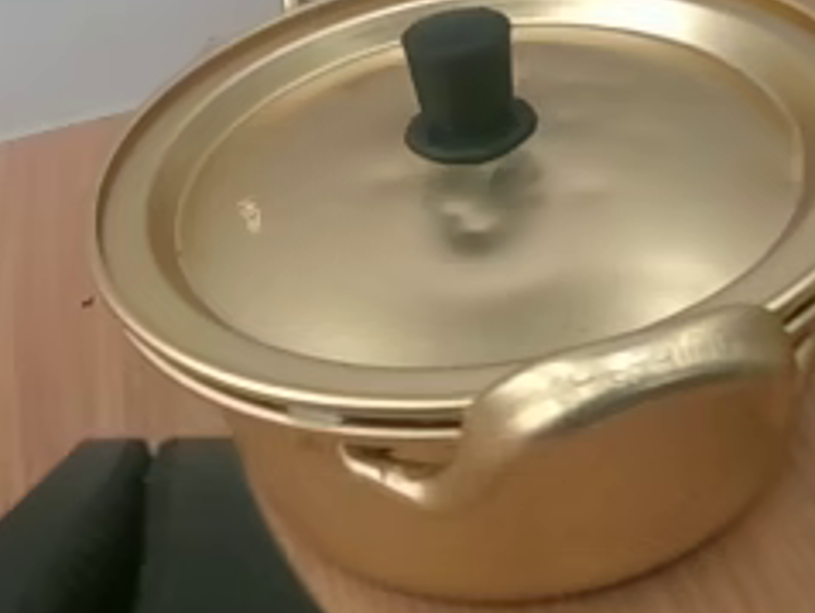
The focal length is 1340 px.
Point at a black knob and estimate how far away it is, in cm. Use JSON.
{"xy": [474, 121], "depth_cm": 27.9}
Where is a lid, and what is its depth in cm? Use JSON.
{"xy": [350, 224], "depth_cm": 27.3}
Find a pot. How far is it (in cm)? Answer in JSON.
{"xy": [498, 241], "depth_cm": 25.8}
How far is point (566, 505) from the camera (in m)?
0.246
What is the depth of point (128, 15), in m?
0.486
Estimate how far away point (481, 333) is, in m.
0.242
